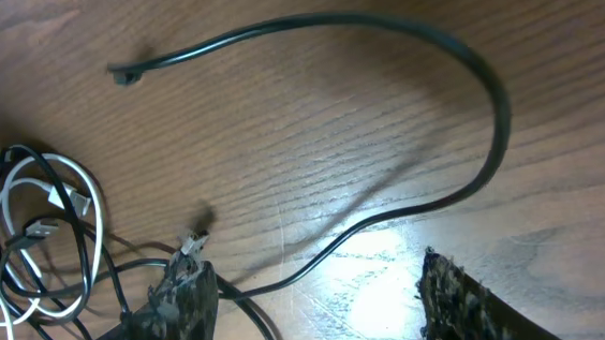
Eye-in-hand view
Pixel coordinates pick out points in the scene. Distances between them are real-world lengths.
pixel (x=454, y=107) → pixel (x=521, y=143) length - 3.2 centimetres
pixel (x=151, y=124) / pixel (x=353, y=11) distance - 12.2 centimetres
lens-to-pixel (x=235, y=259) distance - 20.1 centimetres
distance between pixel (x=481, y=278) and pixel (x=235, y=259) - 13.0 centimetres
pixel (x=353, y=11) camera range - 15.0 centimetres
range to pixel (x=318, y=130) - 16.8 centimetres
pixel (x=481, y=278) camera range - 16.4 centimetres
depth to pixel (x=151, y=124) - 19.4 centimetres
